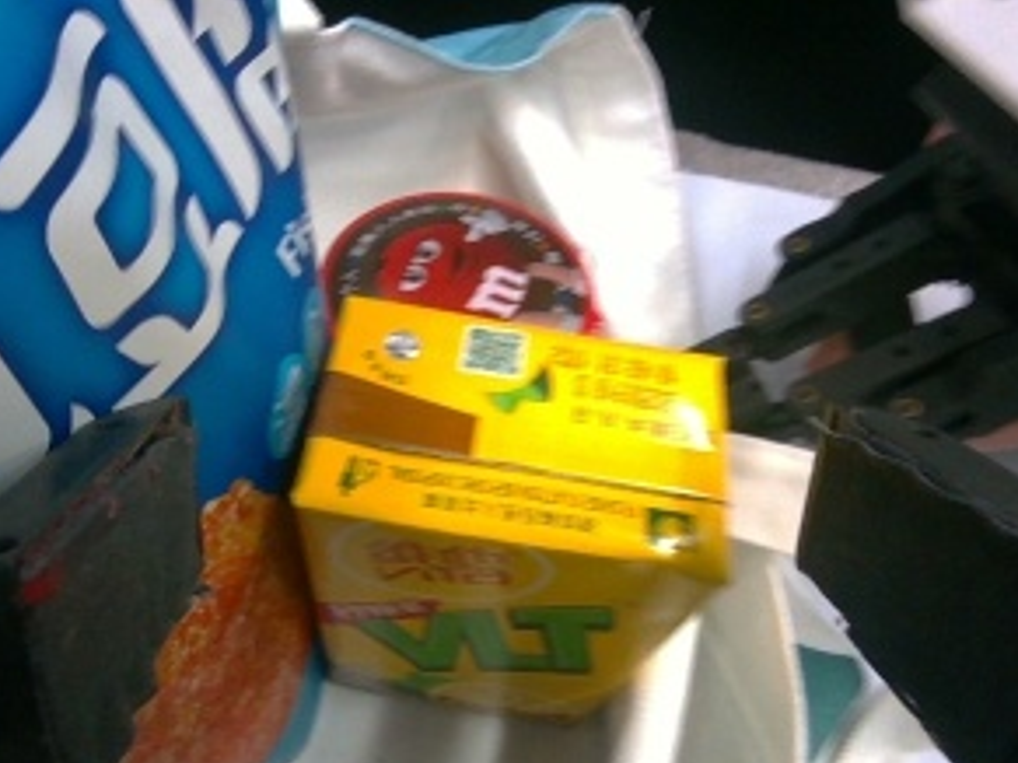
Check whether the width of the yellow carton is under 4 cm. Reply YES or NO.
NO
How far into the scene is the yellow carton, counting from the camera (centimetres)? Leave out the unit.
10.9
